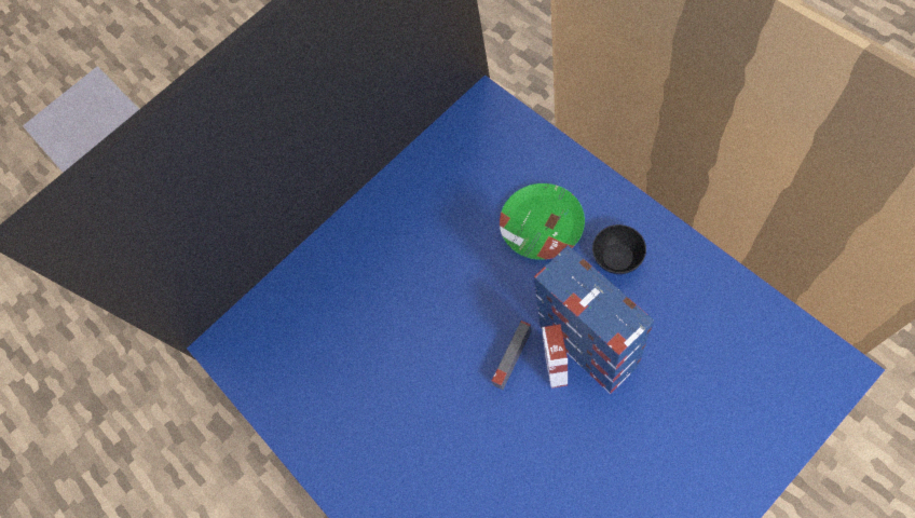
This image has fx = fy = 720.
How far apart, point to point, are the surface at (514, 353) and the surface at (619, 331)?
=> 263 millimeters
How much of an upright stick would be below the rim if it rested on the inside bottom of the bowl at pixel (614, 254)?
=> 36 millimeters
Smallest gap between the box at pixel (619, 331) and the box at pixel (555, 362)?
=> 9 millimeters
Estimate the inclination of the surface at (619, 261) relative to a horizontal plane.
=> 0°
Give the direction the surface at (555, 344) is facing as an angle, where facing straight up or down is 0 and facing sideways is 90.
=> 0°
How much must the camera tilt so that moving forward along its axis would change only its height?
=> 24°
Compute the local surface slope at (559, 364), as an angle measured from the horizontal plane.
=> 89°
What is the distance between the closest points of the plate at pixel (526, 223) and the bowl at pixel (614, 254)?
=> 33 millimeters
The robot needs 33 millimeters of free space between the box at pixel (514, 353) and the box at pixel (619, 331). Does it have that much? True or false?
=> false
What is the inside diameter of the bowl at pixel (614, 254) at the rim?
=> 89 millimeters
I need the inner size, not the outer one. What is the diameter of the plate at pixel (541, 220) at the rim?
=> 154 millimeters
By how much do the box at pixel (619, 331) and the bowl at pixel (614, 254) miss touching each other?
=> 75 millimeters
